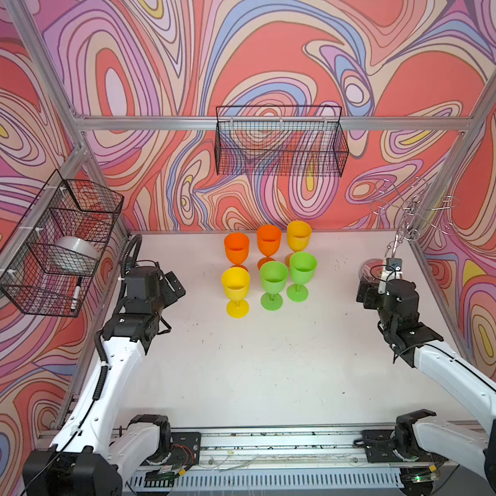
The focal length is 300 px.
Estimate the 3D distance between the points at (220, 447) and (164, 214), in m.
0.846
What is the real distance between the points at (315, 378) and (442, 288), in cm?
61.8
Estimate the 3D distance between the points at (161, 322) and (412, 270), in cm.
91.1
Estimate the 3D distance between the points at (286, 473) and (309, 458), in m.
0.065
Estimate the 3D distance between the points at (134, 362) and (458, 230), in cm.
105.0
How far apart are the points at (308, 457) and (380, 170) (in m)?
0.926
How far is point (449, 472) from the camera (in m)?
0.695
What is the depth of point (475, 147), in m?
0.945
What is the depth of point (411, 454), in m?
0.687
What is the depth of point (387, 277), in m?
0.720
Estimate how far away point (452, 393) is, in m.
0.522
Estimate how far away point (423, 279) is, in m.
1.098
